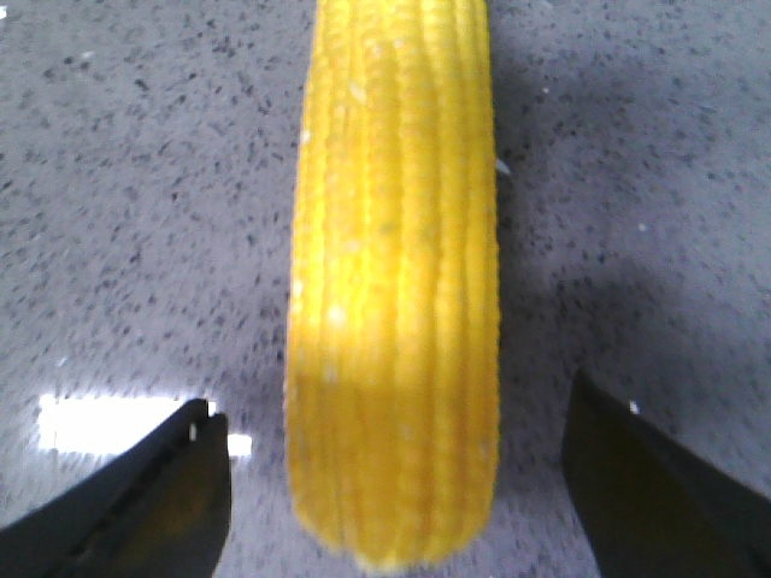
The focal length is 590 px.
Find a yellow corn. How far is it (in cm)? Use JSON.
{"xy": [392, 391], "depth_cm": 12.6}
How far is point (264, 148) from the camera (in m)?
0.173
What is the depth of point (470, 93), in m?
0.136
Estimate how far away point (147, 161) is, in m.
0.172
